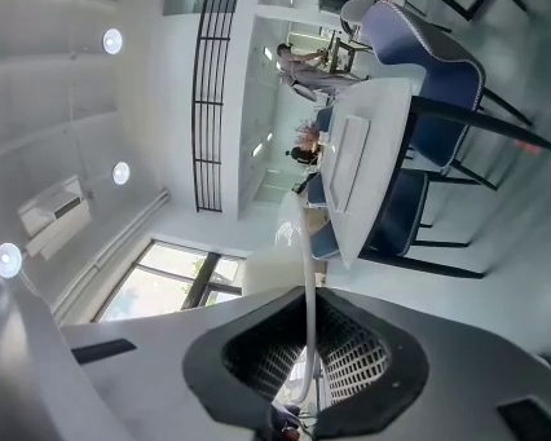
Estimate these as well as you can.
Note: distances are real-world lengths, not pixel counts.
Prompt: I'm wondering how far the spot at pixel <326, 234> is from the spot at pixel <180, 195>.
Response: 5.81 m.

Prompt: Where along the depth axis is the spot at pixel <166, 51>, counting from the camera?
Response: 3.47 m.

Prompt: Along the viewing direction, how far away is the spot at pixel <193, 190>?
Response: 5.66 m.

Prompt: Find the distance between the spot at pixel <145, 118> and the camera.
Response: 4.44 m.

